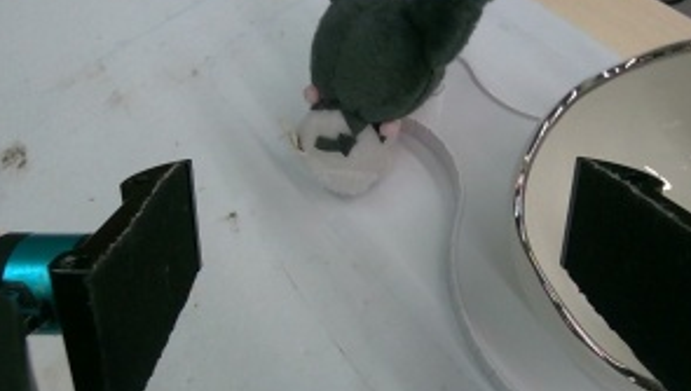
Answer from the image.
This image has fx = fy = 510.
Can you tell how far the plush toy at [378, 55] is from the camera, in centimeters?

21.2 centimeters.

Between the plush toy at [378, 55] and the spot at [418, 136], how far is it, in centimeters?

8.7 centimeters.

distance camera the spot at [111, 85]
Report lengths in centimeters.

33.7 centimeters.

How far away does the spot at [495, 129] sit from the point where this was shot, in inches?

11.1 inches.

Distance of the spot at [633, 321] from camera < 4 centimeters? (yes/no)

No.

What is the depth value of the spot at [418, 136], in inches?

11.4 inches.

